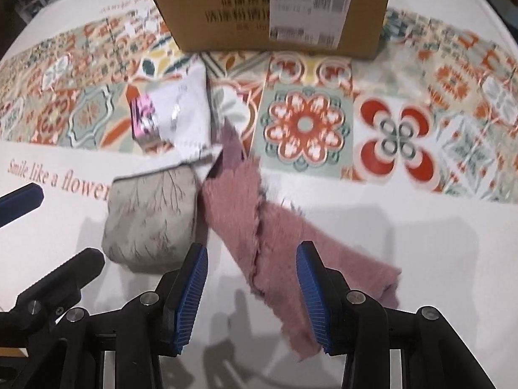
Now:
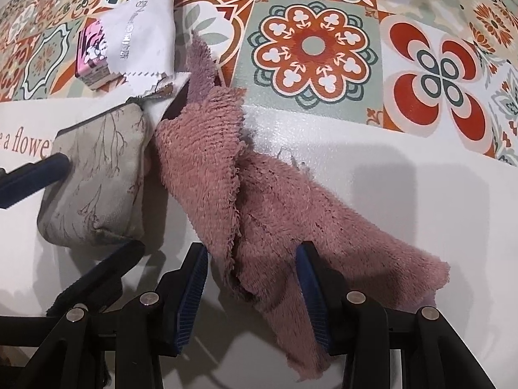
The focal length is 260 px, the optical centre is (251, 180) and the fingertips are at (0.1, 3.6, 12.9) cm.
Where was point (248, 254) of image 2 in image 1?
[263, 268]
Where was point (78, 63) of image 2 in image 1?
[134, 128]
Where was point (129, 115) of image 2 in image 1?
[184, 175]
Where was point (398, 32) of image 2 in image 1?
[367, 107]
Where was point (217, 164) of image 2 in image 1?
[245, 209]
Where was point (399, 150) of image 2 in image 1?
[364, 195]
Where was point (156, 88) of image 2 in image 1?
[200, 156]
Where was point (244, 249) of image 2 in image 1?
[261, 264]
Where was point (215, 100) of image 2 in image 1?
[242, 167]
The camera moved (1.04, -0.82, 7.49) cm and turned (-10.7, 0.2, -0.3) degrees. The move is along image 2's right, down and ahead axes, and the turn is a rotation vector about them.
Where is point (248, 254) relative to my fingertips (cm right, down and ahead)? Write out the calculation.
Match in image 1: (263, 268)
Lens distortion: small
Corrected for the turn = (263, 268) rotated by (10.7, -0.2, 0.3) degrees = (261, 217)
Parallax in y = 217 - 254 = -37 px
Pixels from centre = 217 - 180 = 37 px
Depth = (focal length × move down - pixels from centre × move ahead) / parallax = (260 × (-0.82) - 37 × 7.49) / (-37) = (-213.2 - 277.13) / (-37) = -490.33 / (-37) = 13.3 cm
Right of the camera ≈ -0.1 cm
Down from the camera ≈ 3.9 cm
Offset = (right, down, depth) - fingertips = (-0.1, 3.9, 13.3) - (0.1, 3.6, 12.9) = (-0.2, 0.3, 0.4) cm
Between the fingers? yes
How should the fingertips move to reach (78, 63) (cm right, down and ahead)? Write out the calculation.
Match in image 1: (134, 128)
Lens distortion: too large to triangulate
Depth ≈ 14.1 cm
Right of the camera ≈ -12.3 cm
Down from the camera ≈ -8.3 cm
Offset = (right, down, depth) - fingertips = (-12.3, -8.3, 14.1) - (0.1, 3.6, 12.9) = (-12.4, -11.9, 1.2) cm
Between the fingers? no
